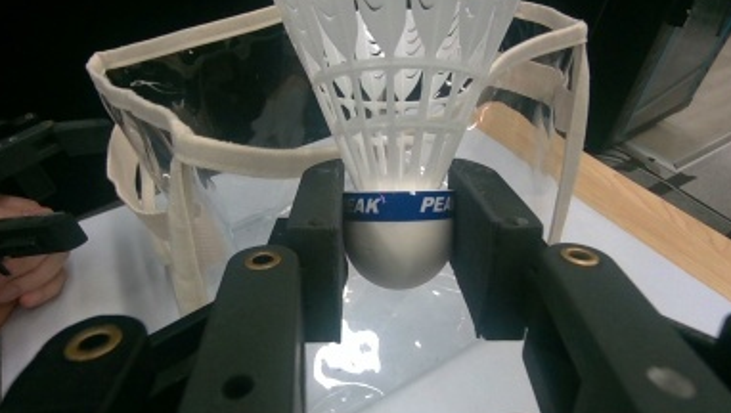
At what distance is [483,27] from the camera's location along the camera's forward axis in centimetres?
8.6

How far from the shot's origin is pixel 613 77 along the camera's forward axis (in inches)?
52.24

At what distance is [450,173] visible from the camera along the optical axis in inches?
4.10

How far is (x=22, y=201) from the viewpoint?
288mm

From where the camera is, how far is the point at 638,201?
441mm

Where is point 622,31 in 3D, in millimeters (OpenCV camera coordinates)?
(763, -519, 1217)

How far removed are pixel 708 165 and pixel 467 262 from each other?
190.8 cm

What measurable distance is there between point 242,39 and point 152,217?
0.465ft

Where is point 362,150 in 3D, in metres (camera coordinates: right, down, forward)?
(-0.001, -0.013, 0.096)

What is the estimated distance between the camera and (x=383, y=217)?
94mm

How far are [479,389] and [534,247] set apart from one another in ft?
0.783

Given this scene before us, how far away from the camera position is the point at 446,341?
0.999 ft

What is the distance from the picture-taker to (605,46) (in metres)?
1.248

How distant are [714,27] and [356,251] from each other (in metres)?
1.948

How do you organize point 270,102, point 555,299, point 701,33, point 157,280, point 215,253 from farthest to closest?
point 701,33 > point 157,280 > point 270,102 > point 215,253 > point 555,299

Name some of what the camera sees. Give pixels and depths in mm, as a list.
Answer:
- white shuttlecock (397, 119): 92 mm

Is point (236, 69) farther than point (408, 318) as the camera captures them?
No

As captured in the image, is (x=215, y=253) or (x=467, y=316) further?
(x=467, y=316)
